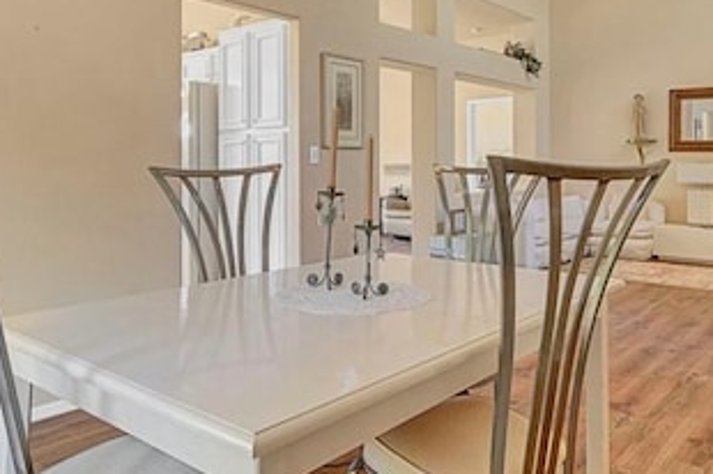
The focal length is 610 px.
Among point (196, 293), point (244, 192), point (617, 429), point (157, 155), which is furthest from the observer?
point (157, 155)

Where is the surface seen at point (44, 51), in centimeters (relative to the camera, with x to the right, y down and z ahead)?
(-142, -86, 274)

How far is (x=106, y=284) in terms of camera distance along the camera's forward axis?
10.2 feet

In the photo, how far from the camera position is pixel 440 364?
1.23 meters

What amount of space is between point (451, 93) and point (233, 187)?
2395 millimetres

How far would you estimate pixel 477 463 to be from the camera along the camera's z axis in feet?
4.66

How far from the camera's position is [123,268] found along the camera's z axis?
317cm

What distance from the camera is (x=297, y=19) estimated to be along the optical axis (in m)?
3.97

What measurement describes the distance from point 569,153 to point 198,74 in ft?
16.9

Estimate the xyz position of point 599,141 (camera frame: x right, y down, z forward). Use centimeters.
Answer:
(321, -129, 786)

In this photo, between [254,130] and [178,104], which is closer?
[178,104]

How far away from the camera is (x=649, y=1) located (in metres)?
7.35

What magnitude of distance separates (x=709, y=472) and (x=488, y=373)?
147 centimetres

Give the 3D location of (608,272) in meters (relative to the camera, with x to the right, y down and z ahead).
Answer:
(0.58, 0.07, 1.42)

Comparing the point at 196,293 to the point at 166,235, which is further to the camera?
the point at 166,235

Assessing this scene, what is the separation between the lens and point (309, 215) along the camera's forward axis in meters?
4.27

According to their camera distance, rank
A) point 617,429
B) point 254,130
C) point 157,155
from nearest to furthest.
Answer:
point 617,429 → point 157,155 → point 254,130

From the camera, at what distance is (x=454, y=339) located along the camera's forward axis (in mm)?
1347

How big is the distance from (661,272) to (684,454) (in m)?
4.21

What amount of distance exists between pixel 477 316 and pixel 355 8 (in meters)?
3.47

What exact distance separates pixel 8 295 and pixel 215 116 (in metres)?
2.46

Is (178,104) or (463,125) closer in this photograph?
(178,104)

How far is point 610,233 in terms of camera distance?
128cm
